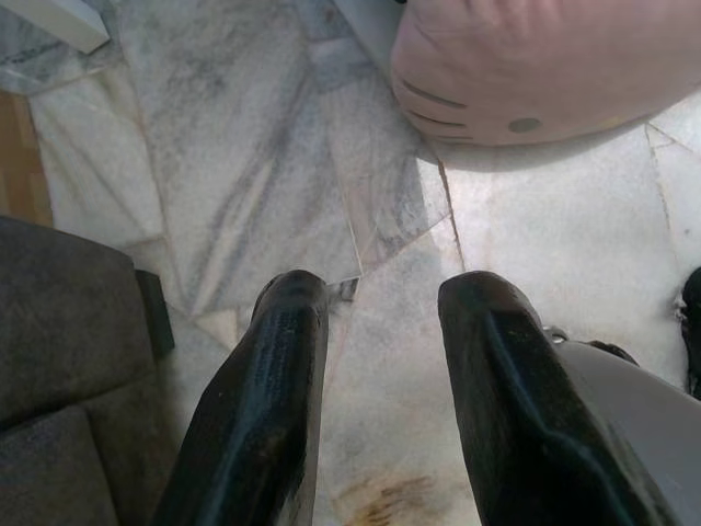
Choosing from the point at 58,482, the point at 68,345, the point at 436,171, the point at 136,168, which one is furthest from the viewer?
the point at 136,168

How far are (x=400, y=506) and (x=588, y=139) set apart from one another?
1.904 ft

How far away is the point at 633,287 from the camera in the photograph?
0.586m

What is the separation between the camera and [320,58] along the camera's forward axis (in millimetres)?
657

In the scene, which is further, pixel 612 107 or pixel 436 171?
pixel 436 171

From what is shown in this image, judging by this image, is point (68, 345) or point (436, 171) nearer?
point (68, 345)

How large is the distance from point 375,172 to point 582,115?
27.7cm

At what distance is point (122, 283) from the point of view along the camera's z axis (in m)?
0.589

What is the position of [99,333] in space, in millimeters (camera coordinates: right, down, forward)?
(-305, 85, 528)

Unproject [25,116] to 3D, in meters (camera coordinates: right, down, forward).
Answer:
(-0.560, -0.249, 0.751)

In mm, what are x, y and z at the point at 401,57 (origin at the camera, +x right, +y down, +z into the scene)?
(47, -203, 438)

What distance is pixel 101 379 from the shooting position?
0.517 metres

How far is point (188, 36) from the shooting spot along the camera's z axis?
2.289ft

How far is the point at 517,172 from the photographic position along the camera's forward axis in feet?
1.995

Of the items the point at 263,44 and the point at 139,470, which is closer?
the point at 139,470

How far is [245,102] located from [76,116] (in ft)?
1.015

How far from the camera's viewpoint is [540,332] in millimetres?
70

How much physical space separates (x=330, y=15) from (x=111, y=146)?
0.413m

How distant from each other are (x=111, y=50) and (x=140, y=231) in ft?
0.997

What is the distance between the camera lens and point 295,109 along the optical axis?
0.665m

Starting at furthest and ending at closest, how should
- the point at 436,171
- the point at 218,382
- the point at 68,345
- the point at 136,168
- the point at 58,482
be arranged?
the point at 136,168, the point at 436,171, the point at 68,345, the point at 58,482, the point at 218,382

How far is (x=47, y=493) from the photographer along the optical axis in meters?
0.407

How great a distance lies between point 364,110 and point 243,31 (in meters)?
0.231
